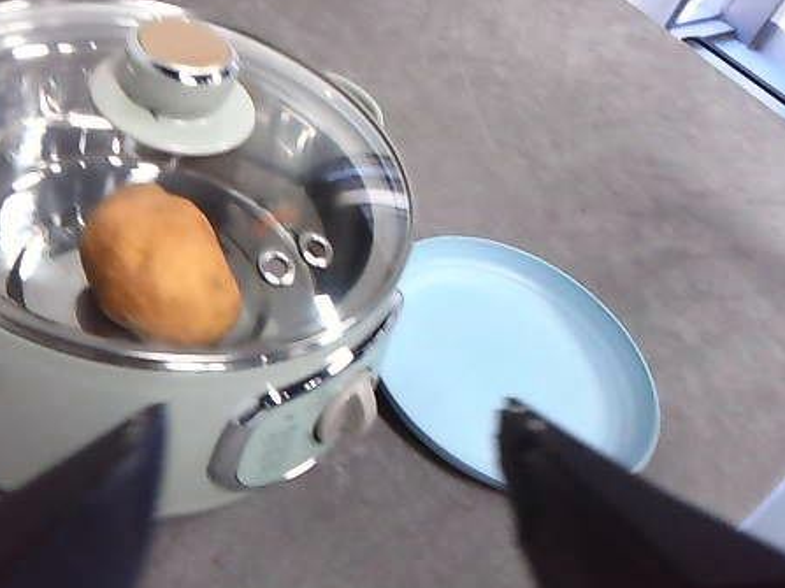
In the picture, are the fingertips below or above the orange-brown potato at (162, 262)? The fingertips appear below the orange-brown potato at (162, 262) in the picture.
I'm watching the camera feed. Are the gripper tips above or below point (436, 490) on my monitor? In the camera image, the gripper tips are above point (436, 490).
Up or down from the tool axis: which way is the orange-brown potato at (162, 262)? Shift down.
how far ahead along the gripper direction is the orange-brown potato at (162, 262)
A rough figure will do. 23 cm.
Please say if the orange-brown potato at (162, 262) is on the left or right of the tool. I'm going with left.
